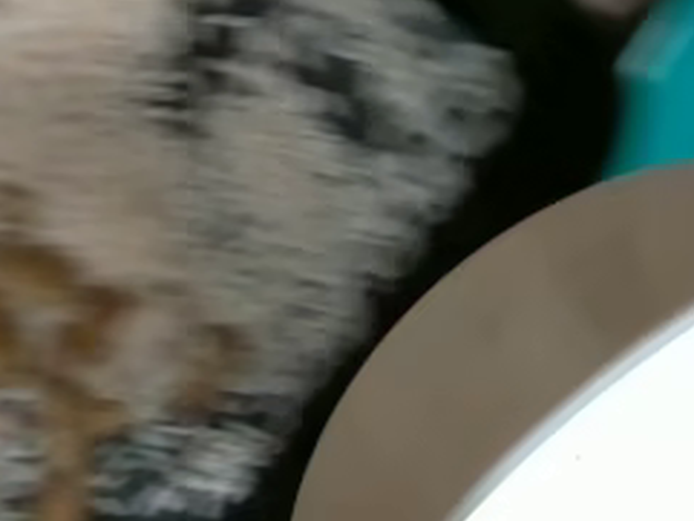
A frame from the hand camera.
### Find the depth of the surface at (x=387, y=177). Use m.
roughly 0.23 m

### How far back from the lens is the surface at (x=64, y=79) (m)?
roughly 0.20 m

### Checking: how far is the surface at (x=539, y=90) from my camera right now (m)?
roughly 0.23 m

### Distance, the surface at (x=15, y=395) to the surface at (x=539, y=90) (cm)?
roughly 14 cm

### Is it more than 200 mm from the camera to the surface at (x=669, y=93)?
yes

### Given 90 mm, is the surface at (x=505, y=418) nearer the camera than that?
yes

